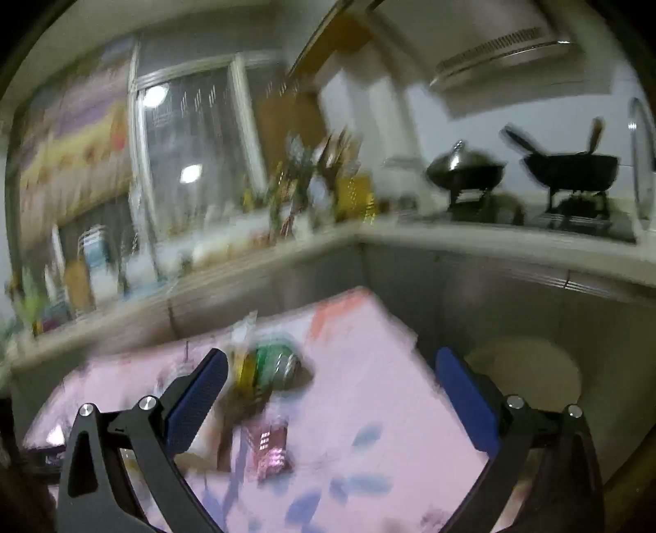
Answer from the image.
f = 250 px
> I'd like to know which is nearer the camera: the green can seen at (276, 365) or the spot at (351, 121).
the green can seen at (276, 365)
> Relative to the camera, is the pink shiny wrapper seen at (268, 449) nearer than the spot at (491, 239)?
yep
> How far do you reckon the spot at (320, 413) is from the pink shiny wrapper seen at (268, 449), in metres? No need to be exact.
~0.08 m
> Looking at this photo, what's the depth of the spot at (460, 470), in metres? No need to be exact.
~0.17 m
> Is it more than 0.23 m from the camera to the spot at (532, 239)?
yep
> Does the spot at (118, 226) lie beyond 0.69 m of the camera?
yep
